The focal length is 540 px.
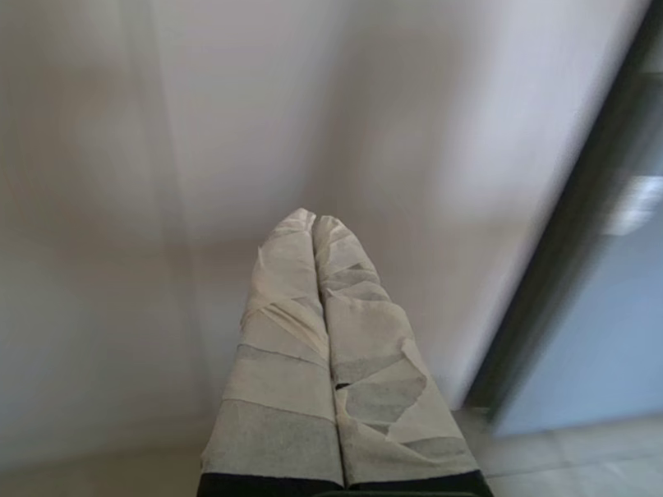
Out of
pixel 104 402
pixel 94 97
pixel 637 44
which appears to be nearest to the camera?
pixel 94 97

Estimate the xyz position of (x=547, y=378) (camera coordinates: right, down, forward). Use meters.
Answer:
(0.378, 0.232, 1.008)

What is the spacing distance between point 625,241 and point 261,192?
1.622 ft

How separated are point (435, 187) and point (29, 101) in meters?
0.499

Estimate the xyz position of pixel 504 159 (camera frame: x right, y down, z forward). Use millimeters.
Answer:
(219, -116, 735)

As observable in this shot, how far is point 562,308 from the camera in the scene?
2.868 feet

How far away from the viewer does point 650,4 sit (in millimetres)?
640

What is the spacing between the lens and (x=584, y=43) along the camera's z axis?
64.5 cm

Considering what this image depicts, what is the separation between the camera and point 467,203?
30.42 inches

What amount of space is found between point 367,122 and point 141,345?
1.586 feet

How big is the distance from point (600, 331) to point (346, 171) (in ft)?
1.763

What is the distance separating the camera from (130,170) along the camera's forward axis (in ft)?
1.968

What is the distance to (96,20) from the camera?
1.583 ft

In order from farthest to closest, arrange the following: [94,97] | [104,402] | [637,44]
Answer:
[104,402], [637,44], [94,97]

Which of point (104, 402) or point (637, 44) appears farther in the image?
point (104, 402)

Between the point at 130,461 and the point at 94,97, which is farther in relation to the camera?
the point at 130,461

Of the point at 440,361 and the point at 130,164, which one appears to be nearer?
the point at 130,164

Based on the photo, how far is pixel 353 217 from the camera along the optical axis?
2.408 feet

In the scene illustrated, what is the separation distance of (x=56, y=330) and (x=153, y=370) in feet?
0.594

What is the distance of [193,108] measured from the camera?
1.867ft

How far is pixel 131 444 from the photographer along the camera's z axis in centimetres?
100.8

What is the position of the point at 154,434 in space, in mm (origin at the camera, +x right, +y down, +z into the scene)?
(-349, 363, 1004)

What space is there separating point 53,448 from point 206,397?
320mm
